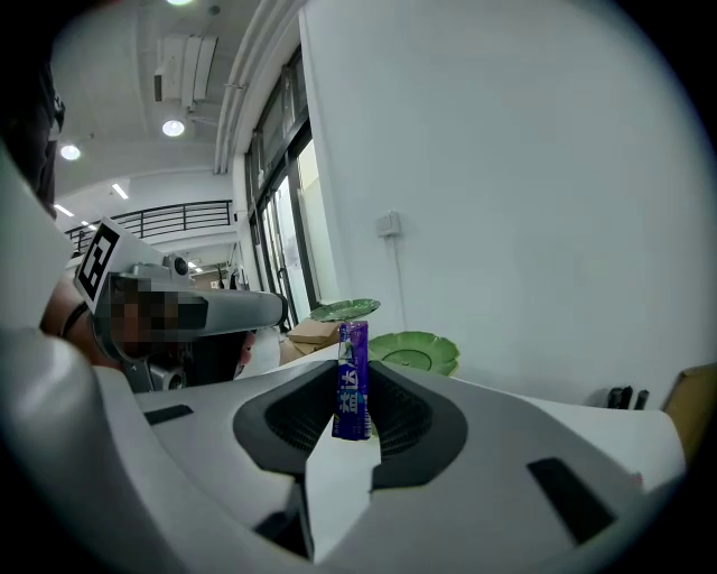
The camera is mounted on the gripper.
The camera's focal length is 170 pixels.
**Who's farther from the camera here, the surface at (391, 305) or the surface at (509, 240)?
[A] the surface at (509, 240) [B] the surface at (391, 305)**
B

**Tell me which of the surface at (464, 165) and the purple packet located at (352, 381) sits nearer to the lens.
[A] the surface at (464, 165) [B] the purple packet located at (352, 381)**
B

**Quick one: depth of the surface at (280, 285)?
[A] 259.9 cm [B] 26.1 cm [C] 56.2 cm [D] 120.8 cm**
A

**the surface at (493, 219) further from lens than the surface at (436, 194)
[A] No [B] Yes**
A

**The surface at (471, 265) is how far from the camera?
[A] 20.9 cm [B] 44.8 cm**
B

**How far apart, point to point, are the surface at (471, 265) and the purple packet located at (352, 381)?
[A] 28.3 cm [B] 51.0 cm**
B

**Next, the distance between the surface at (464, 165) and the surface at (280, 285).
[A] 80.0 cm [B] 271.2 cm [C] 147.3 cm [D] 499.3 cm**
B

**Say how far the surface at (509, 240) is from the surface at (493, 219).
[A] 7.2 cm [B] 2.6 cm [C] 4.3 cm**
A

